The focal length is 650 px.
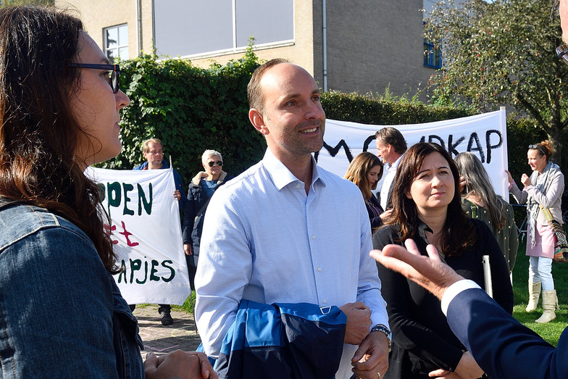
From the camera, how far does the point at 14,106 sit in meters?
1.35

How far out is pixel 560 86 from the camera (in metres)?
15.6

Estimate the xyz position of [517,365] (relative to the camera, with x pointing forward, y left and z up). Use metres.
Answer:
(1.33, -0.50, -0.38)

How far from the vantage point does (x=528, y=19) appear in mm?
15201

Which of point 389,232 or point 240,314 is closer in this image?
point 240,314

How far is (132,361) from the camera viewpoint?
1.33 m

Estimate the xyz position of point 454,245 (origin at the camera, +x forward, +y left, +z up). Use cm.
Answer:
(306, -83, -27)

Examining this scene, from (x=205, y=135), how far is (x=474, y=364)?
7.94 m

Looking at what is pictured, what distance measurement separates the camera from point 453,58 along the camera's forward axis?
17292 millimetres

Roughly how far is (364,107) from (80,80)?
38.5ft

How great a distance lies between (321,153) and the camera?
848 centimetres

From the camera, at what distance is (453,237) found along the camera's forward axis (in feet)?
10.1

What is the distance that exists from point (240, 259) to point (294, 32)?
64.4 ft

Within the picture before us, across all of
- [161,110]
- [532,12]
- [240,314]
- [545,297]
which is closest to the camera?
[240,314]

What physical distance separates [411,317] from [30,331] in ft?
6.86

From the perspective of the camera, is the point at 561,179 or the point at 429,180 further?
the point at 561,179

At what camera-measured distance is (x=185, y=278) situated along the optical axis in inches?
312

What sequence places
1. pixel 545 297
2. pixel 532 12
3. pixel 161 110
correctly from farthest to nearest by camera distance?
pixel 532 12 > pixel 161 110 > pixel 545 297

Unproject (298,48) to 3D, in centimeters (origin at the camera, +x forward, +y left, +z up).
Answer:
(2124, -50, 453)

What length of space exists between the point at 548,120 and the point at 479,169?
13.9 m

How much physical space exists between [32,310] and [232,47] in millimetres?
22131

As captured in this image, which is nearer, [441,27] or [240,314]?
[240,314]

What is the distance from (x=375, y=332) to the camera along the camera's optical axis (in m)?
2.52
